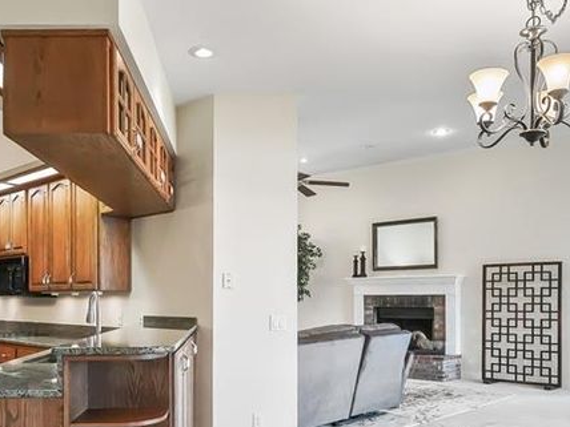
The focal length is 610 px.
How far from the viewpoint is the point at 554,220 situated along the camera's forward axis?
322 inches

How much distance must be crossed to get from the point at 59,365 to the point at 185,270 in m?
2.11

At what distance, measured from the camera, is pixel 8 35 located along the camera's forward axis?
248 cm

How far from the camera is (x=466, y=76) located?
4426mm

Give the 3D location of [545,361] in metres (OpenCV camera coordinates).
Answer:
(3.27, 1.92, 7.95)

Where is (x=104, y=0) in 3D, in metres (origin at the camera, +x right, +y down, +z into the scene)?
(-0.73, -0.84, 2.48)

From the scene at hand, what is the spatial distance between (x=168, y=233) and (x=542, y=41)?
2717 mm

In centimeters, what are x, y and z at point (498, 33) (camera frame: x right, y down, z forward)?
(117, -98, 370)

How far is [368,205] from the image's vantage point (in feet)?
31.7

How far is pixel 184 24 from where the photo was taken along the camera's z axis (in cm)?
330

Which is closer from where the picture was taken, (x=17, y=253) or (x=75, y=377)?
(x=75, y=377)

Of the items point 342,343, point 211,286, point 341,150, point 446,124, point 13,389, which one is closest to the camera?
point 13,389

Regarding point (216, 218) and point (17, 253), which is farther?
point (17, 253)

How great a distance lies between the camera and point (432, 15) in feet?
11.2

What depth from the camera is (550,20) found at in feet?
11.1

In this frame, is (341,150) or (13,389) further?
(341,150)

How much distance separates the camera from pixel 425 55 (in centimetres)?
397

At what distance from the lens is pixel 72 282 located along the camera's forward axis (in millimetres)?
4975

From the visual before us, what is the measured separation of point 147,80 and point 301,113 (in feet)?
7.11

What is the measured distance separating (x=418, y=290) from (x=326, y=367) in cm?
421

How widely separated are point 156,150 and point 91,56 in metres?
1.25

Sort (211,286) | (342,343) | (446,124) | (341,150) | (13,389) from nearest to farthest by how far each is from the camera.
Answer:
1. (13,389)
2. (211,286)
3. (342,343)
4. (446,124)
5. (341,150)

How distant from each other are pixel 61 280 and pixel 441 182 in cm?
582
